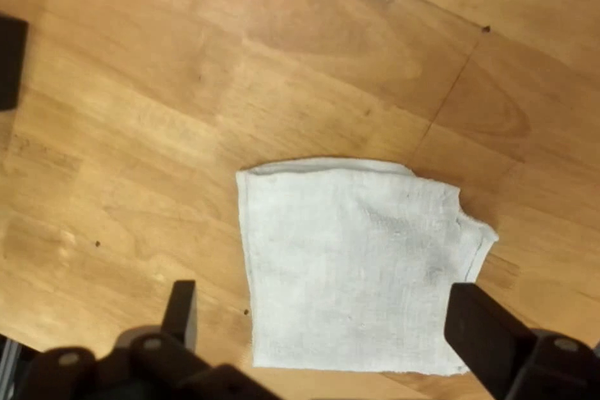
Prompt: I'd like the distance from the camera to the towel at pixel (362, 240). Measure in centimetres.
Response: Maybe 41.1cm.

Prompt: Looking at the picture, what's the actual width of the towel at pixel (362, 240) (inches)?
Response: It measures about 8.1in.

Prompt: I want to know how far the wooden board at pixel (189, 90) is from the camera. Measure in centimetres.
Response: 40.0cm, roughly.

